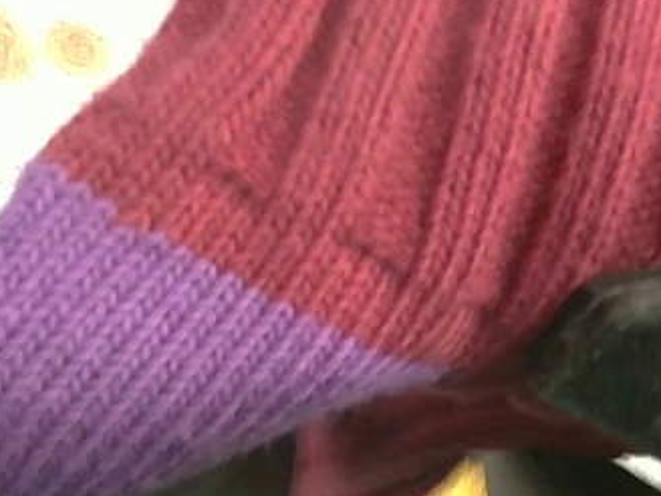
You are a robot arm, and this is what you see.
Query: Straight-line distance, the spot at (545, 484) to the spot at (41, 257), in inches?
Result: 2.2
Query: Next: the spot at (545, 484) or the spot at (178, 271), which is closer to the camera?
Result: spot at (178, 271)
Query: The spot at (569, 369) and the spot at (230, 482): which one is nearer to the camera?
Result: spot at (569, 369)
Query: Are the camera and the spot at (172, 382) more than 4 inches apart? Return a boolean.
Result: False
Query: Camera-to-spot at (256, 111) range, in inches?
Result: 2.5
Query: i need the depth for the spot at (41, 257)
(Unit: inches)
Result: 2.5
